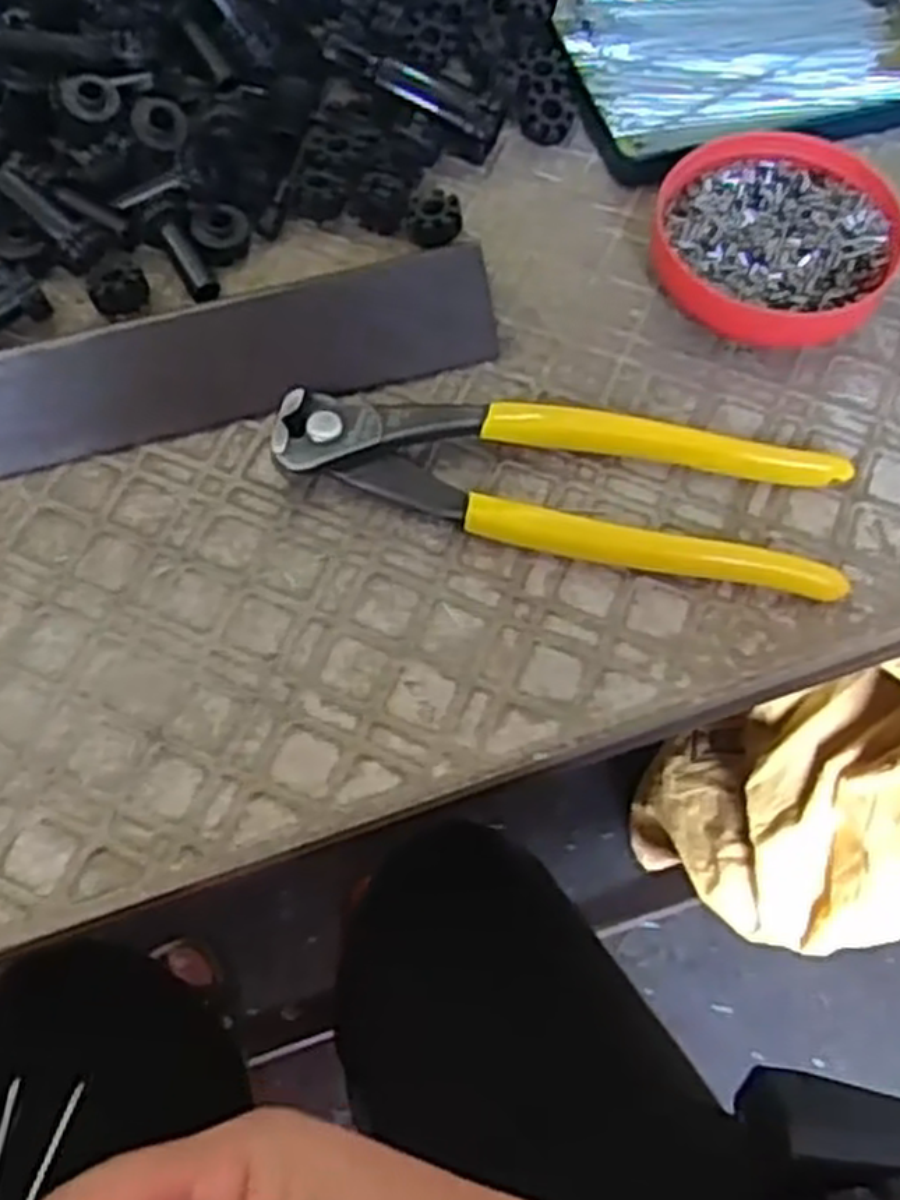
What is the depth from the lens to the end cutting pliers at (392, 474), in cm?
32.0
